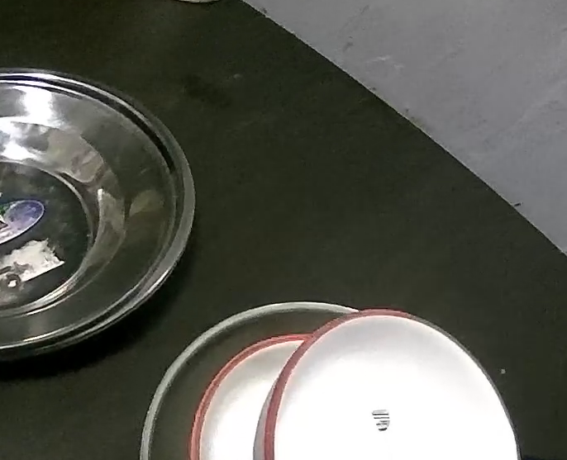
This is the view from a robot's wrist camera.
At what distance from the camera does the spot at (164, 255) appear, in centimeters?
~24.4 cm.
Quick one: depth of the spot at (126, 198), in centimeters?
~27.2 cm.
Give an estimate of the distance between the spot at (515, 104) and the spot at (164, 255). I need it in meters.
~0.257 m.
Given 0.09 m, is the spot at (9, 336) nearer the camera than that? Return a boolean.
False
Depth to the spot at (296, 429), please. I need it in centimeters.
~16.2 cm.
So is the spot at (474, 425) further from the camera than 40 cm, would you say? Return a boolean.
False
